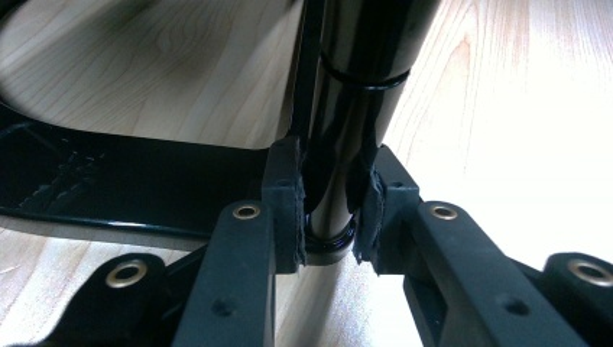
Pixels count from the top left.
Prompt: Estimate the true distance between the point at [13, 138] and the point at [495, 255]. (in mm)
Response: 157 millimeters.

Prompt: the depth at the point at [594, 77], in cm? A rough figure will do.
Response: 19 centimeters.

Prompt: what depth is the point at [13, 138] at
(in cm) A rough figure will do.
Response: 11 centimeters.

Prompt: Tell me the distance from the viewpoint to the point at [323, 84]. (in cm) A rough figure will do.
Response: 6 centimeters.

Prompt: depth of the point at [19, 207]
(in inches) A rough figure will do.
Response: 4 inches.

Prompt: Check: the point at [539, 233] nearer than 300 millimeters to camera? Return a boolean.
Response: True

